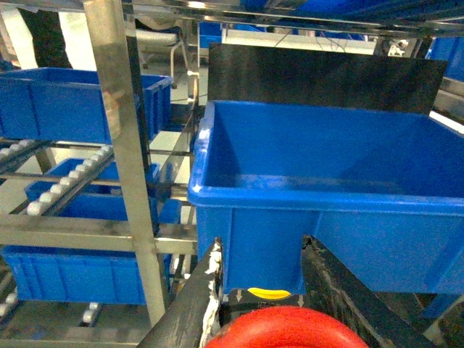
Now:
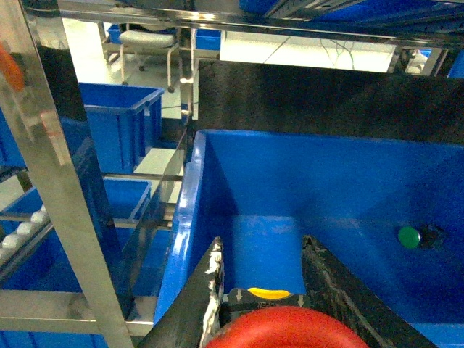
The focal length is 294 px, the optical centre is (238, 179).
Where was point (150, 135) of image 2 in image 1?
[161, 116]
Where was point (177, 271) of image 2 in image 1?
[200, 171]
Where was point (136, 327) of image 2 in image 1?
[161, 244]
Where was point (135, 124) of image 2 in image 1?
[151, 103]
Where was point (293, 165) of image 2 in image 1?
[285, 130]
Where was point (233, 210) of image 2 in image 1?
[237, 170]
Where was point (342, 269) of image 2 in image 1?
on the gripper
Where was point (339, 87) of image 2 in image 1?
[321, 64]
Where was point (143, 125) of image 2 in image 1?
[157, 106]
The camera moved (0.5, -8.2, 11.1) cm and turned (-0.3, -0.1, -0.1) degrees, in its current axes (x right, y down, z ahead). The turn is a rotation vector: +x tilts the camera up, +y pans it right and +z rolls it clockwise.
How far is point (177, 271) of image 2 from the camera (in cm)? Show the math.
In image 1: (200, 171)
Lens distortion: small
With the camera's turn undone = (200, 171) rotated by (0.3, 0.1, 0.1) degrees = (201, 169)
Disparity in y = 169 - 271 = -102 px
Pixels from centre = 169 - 179 = -10 px
Depth = (focal length * move down - pixels from centre * move ahead) / disparity = (294 * (-8.2) - (-10) * 11.1) / (-102) = (-2410.8 - (-111)) / (-102) = -2299.8 / (-102) = 22.5 cm
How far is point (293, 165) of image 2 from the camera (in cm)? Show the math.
In image 1: (285, 130)
Lens distortion: small
With the camera's turn undone = (285, 130) rotated by (0.3, 0.1, 0.1) degrees = (286, 128)
Disparity in y = 128 - 165 = -37 px
Pixels from centre = 128 - 179 = -51 px
Depth = (focal length * move down - pixels from centre * move ahead) / disparity = (294 * (-8.2) - (-51) * 11.1) / (-37) = (-2410.8 - (-566.1)) / (-37) = -1844.7 / (-37) = 49.9 cm
